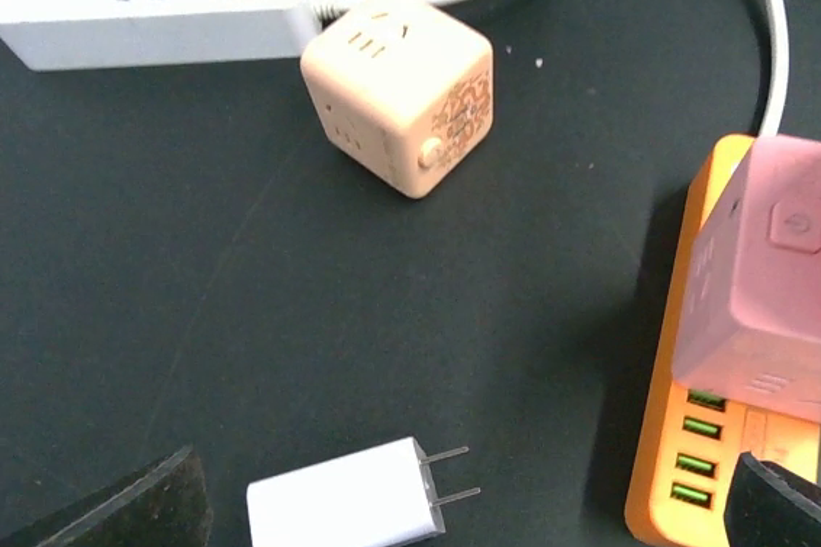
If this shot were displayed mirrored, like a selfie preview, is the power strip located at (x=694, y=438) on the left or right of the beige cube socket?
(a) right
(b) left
b
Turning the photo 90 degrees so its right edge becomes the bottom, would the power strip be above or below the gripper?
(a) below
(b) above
a
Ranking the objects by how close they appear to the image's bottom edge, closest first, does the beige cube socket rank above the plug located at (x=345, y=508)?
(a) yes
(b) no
b
